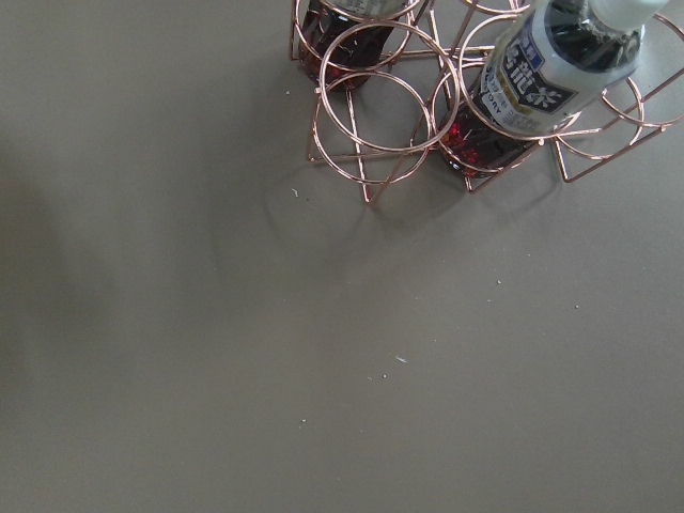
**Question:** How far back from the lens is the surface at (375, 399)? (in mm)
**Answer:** About 377 millimeters

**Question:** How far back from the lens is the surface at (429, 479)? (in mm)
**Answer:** About 372 millimeters

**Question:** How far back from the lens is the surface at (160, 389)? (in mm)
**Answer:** About 360 millimeters

